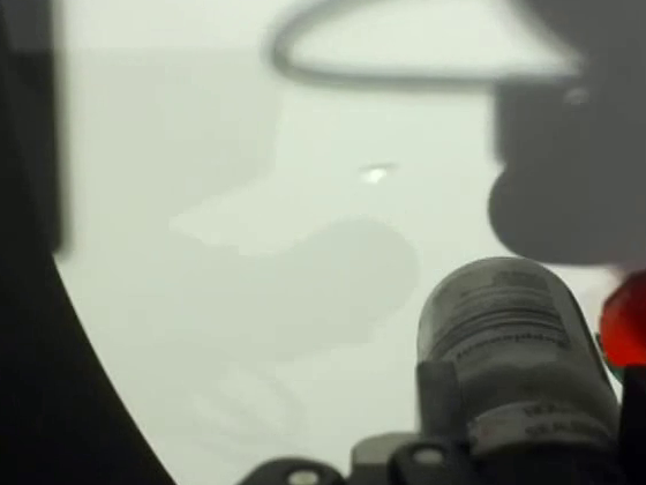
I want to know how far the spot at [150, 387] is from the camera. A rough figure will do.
42 cm, roughly.
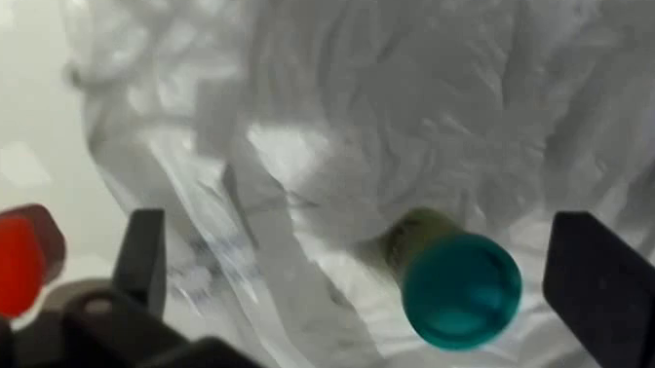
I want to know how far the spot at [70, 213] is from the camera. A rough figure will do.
34 cm, roughly.
